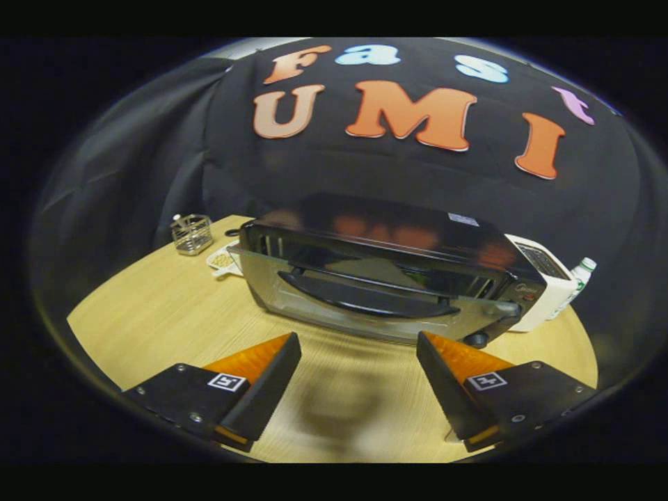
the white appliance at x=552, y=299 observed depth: 210 millimeters
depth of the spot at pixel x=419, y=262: 205 millimeters
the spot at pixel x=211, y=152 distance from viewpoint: 920 millimeters
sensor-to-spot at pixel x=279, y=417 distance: 188 millimeters
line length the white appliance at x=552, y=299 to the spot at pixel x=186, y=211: 1348 millimeters
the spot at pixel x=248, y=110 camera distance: 738 millimeters
